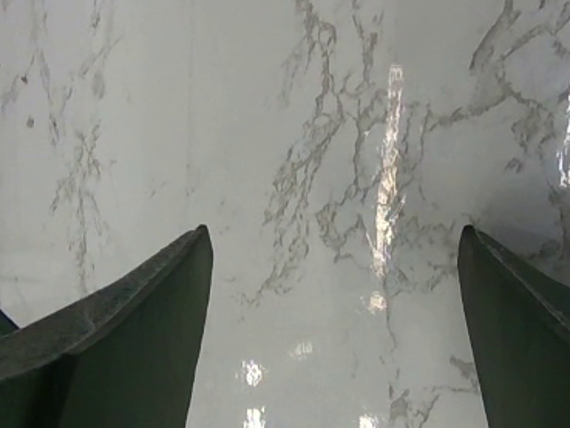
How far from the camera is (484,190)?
146 mm

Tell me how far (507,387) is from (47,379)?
0.256 feet

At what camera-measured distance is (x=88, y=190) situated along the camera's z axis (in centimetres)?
31.7

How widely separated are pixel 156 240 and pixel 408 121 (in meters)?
0.145

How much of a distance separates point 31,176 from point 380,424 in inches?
10.79

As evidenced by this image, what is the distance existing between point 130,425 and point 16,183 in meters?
0.333

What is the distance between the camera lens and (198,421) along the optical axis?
263 millimetres

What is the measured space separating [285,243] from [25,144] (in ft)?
0.775

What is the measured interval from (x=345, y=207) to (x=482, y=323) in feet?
0.212

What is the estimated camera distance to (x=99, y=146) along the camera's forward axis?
30.1 cm

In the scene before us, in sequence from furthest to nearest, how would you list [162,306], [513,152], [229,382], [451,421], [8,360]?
[229,382], [451,421], [513,152], [162,306], [8,360]

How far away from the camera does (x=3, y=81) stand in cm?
39.1

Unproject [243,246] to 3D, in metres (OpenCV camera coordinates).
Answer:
(-0.015, 0.011, 0.224)

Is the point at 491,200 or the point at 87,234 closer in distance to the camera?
the point at 491,200

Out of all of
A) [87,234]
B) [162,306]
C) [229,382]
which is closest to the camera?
[162,306]

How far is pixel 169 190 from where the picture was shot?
0.843 feet

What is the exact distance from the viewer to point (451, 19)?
0.145 metres

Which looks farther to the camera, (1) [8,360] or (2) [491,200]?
(2) [491,200]

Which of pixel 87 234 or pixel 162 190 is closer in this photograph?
pixel 162 190

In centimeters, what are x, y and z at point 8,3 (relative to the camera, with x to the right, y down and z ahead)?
(-16.7, -12.8, 37.2)

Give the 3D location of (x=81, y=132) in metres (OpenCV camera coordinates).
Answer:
(-0.103, -0.042, 0.315)

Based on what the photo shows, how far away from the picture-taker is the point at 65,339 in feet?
0.290

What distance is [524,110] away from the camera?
13.4 centimetres
